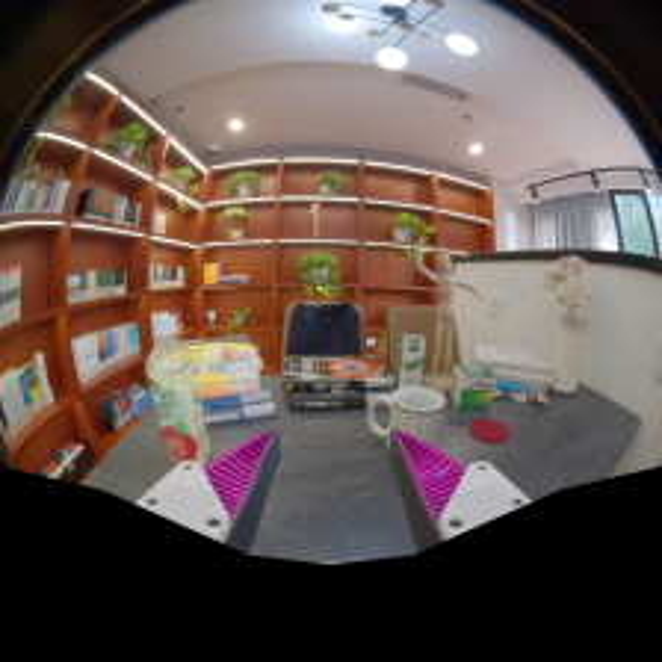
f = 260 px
> The spot at <169, 297> is how far from the camera?
Roughly 2.20 meters.
> Is the spot at <518, 427> farther from the camera than the spot at <382, 128>, or is it the other way around?
The spot at <382, 128>.
> Camera-to-spot at <146, 161> range?
Roughly 1.20 meters.
> How far into the scene is the spot at <409, 226>, counting from the camera?
Roughly 2.24 meters.
> What's the z-distance of the spot at <234, 240> from the camera?
Roughly 2.34 meters.
